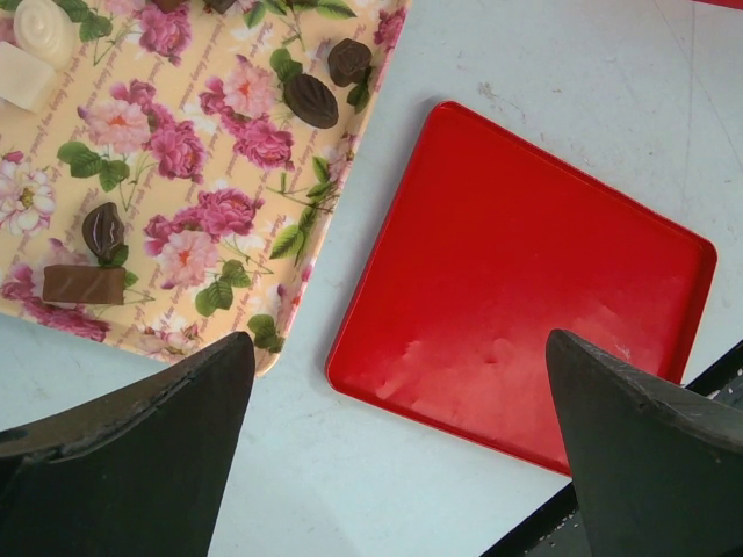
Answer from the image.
In the camera's view, which direction should the gripper travel to get farther from the red lid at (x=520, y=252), right or left?
(a) right
(b) left
b
If the gripper pulled the red lid sideways toward itself, which way would the red lid slide, left or right, from the camera's view?
(a) left
(b) right
a
Which way should the gripper drift, left or right, to bump into the flower-print tray at (x=168, y=136)?
(a) right
(b) left
b
Of the left or right border of the picture, which does the flower-print tray at (x=168, y=136) sit away from?
(a) left
(b) right
b
